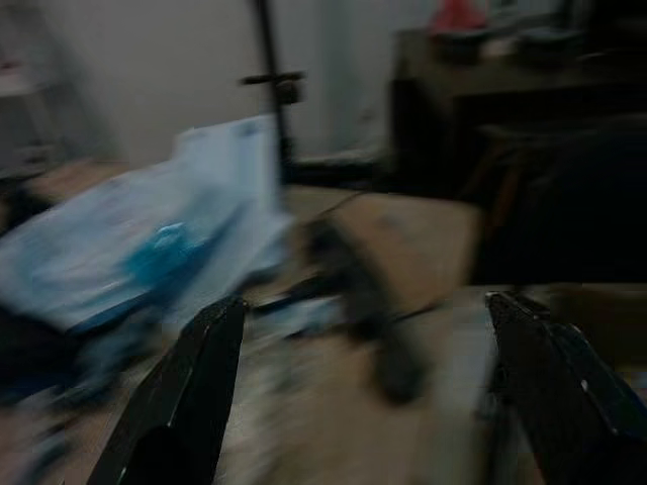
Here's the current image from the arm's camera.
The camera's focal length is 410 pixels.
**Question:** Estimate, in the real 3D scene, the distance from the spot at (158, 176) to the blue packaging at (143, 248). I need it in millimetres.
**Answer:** 93 millimetres.

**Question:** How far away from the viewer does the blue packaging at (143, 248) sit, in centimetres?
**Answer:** 34.7 centimetres.

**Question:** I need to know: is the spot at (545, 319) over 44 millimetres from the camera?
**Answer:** Yes.

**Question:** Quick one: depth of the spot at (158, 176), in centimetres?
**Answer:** 40.6 centimetres.

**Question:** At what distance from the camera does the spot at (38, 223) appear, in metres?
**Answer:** 0.365 metres.

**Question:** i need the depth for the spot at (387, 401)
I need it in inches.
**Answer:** 10.7 inches.

